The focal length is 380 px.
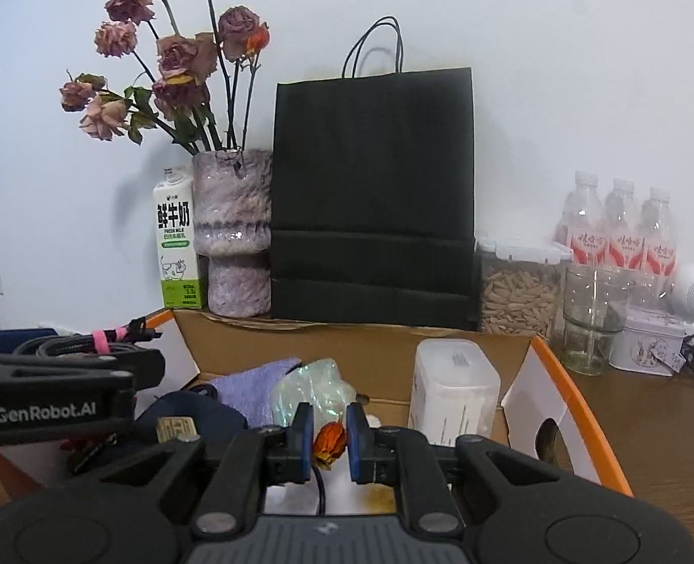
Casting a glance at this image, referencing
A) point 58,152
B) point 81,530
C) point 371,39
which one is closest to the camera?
point 81,530

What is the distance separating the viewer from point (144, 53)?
608 millimetres

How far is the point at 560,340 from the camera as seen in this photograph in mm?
402

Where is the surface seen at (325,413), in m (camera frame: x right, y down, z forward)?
(-0.013, 0.081, 0.225)

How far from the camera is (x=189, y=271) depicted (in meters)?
0.567

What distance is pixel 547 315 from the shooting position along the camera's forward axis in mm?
403

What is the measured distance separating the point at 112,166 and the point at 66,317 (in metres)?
0.499

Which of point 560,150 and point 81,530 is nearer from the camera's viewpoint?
point 81,530

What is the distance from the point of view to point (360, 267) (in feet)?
1.501

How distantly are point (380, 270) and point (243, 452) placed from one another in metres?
0.381

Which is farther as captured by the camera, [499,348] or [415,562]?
[499,348]

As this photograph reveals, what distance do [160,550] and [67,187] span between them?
104.8 centimetres

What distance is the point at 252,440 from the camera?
3.33 inches

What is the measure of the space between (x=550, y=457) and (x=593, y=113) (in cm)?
47.7

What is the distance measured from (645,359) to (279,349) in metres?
0.420

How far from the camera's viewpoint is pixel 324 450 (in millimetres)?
121

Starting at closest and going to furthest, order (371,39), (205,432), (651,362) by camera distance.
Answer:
(205,432) < (651,362) < (371,39)

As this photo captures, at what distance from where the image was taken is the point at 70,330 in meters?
0.886

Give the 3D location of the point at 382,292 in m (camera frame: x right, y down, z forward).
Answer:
(0.042, 0.012, 0.452)

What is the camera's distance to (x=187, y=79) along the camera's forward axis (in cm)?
37.7

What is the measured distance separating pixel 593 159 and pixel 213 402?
1.797ft

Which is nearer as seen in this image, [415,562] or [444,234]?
[415,562]

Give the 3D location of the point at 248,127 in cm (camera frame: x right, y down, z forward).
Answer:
(-15.8, -25.8, 57.5)
